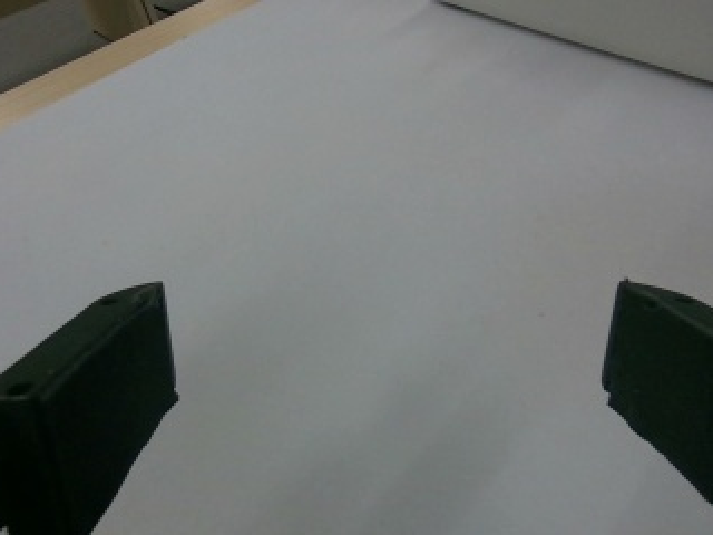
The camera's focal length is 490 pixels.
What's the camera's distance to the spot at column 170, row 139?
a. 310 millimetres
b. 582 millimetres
a.
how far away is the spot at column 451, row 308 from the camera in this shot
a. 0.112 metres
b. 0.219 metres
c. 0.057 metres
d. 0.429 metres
b.
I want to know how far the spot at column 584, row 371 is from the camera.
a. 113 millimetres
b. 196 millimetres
b.
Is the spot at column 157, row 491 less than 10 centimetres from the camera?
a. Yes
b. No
b.
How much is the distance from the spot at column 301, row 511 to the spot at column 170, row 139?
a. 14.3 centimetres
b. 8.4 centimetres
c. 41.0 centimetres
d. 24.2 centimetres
d.
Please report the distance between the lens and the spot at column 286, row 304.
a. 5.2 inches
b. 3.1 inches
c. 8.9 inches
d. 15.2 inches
c.
